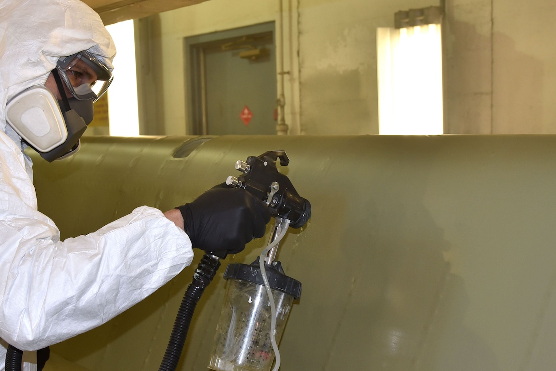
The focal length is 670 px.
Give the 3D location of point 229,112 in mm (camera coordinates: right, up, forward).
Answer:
(-472, 711, 6508)

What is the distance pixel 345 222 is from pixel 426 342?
0.47 metres

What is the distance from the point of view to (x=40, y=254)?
1.03 metres

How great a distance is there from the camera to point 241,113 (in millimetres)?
6388

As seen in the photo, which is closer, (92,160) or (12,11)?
(12,11)

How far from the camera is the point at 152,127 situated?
23.2 ft

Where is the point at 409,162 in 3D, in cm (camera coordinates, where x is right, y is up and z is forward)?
(37, 6, 189)

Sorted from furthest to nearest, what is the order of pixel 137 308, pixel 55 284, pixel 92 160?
pixel 92 160
pixel 137 308
pixel 55 284

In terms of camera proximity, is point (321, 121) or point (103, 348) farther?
point (321, 121)

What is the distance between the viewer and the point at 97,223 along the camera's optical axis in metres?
2.97

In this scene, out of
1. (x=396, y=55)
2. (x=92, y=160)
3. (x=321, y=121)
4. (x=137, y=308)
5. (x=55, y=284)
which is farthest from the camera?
(x=321, y=121)

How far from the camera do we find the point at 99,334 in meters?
2.66

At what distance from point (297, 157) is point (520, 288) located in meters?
0.94

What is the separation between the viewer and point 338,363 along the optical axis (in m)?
1.79

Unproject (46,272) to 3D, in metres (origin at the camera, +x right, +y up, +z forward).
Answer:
(-0.35, -0.13, 1.01)

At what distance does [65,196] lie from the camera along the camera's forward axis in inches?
128

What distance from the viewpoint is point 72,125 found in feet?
4.84

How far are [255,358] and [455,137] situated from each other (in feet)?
2.73

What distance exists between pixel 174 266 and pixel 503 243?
0.83 meters

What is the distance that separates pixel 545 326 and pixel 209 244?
2.52 feet

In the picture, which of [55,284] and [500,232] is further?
[500,232]

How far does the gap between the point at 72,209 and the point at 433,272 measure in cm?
201

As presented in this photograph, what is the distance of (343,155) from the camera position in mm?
2099
